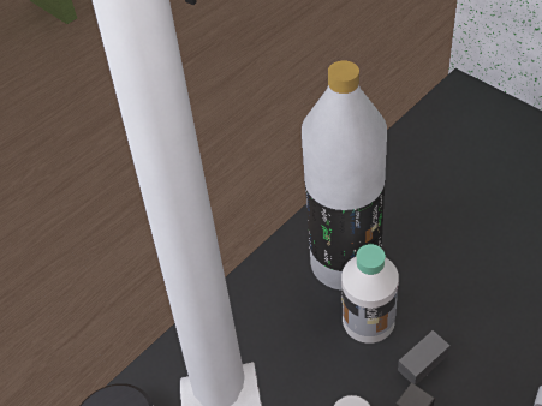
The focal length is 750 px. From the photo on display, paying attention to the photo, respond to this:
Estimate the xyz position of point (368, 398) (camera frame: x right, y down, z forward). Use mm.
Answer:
(106, 211, 828)

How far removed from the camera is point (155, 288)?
6.415ft

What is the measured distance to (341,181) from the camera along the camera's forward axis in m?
0.76

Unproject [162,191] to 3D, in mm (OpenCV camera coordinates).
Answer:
(-74, -8, 529)

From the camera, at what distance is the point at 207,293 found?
58.7 cm

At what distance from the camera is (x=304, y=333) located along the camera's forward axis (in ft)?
2.90

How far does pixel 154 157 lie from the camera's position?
0.51 m

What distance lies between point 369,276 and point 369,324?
0.237 feet

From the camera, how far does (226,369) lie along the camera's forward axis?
636mm

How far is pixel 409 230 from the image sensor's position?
3.166ft

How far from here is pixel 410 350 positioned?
0.83m

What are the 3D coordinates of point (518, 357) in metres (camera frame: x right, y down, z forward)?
(0.279, 0.175, 0.840)

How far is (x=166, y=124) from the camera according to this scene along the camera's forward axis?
0.50 meters
